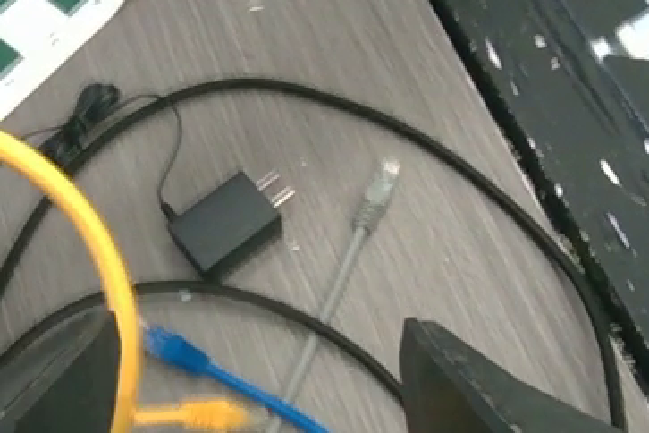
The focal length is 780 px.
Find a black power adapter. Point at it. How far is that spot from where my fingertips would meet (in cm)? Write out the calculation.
Where the fingertips would meet: at (254, 333), depth ≈ 14.9 cm
Black power adapter: at (226, 226), depth ≈ 38.9 cm
Ahead = object depth − fingertip depth = 38.9 − 14.9 = 24.0 cm
Right of the fingertips ≈ -2.0 cm
Down from the fingertips ≈ -2.4 cm
Straight-line distance = √(ahead² + right² + down²) = √(24.0² + (-2.0)² + (-2.4)²) = 24.2 cm
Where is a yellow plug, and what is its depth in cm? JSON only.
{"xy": [217, 416], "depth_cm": 36.9}
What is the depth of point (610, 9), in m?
0.449
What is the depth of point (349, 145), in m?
0.429
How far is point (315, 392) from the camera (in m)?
0.377
